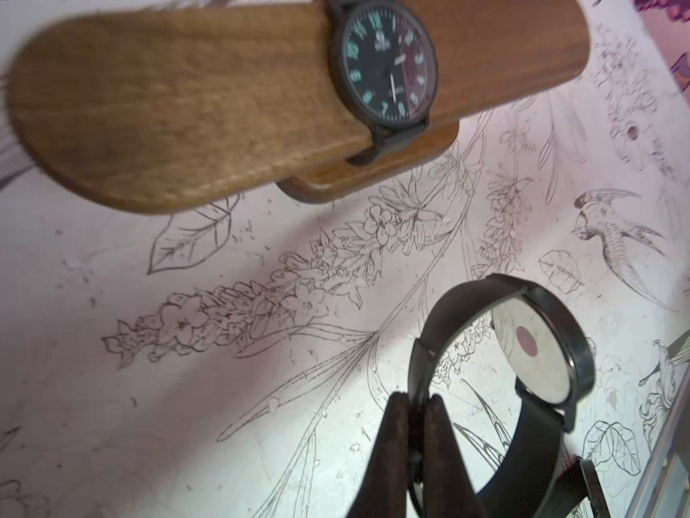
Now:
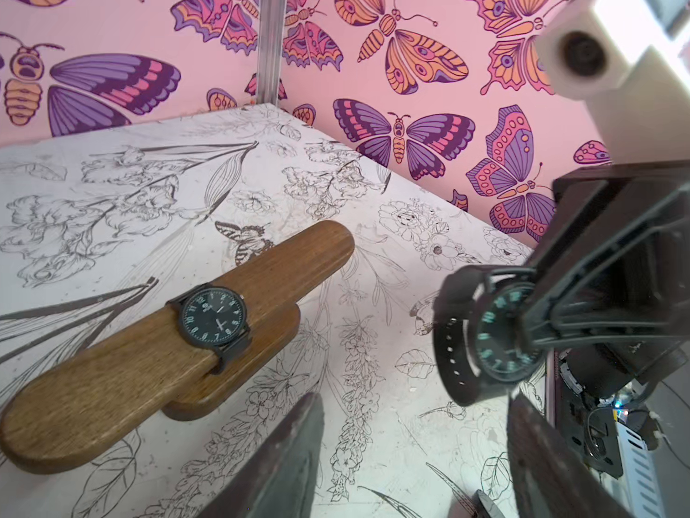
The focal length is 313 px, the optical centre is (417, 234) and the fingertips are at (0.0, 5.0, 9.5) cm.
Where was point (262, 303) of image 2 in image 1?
[453, 86]
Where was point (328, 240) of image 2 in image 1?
[560, 30]
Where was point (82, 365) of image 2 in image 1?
[162, 36]
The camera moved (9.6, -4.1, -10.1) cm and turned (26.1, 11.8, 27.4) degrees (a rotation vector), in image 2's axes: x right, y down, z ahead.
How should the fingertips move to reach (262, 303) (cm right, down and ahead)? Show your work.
Same point in image 1: (453, 86)
Lens distortion: small
Without the rotation = (453, 86) rotated by (-26.1, -11.8, -27.4) degrees = (355, 248)
Parallax in x = 355 - 262 = 93 px
Pixels from centre = 355 - 417 = -62 px
Depth = (focal length * move right - pixels from centre * move ahead) / parallax = (313 * 9.6 - (-62) * (-10.1)) / 93 = (3004.8 - 626.2) / 93 = 2378.6 / 93 = 25.6 cm
Right of the camera ≈ -12.6 cm
Down from the camera ≈ 5.3 cm
From the fingertips = (right, down, depth) - fingertips = (-12.6, 5.3, 25.6) - (0.0, 5.0, 9.5) = (-12.6, 0.3, 16.1) cm
If I closed now, would that point be between the fingertips? no
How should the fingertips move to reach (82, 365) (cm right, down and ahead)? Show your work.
Same point in image 1: (162, 36)
Lens distortion: small
Without the rotation = (162, 36) rotated by (-26.1, -11.8, -27.4) degrees = (23, 338)
Parallax in x = 23 - 82 = -59 px
Pixels from centre = 23 - 417 = -394 px
Depth = (focal length * move right - pixels from centre * move ahead) / parallax = (313 * 9.6 - (-394) * (-10.1)) / (-59) = (3004.8 - 3979.4) / (-59) = -974.6 / (-59) = 16.5 cm
Right of the camera ≈ -17.7 cm
Down from the camera ≈ 6.5 cm
From the fingertips = (right, down, depth) - fingertips = (-17.7, 6.5, 16.5) - (0.0, 5.0, 9.5) = (-17.7, 1.5, 7.0) cm
If I closed now, would that point be between the fingertips? no
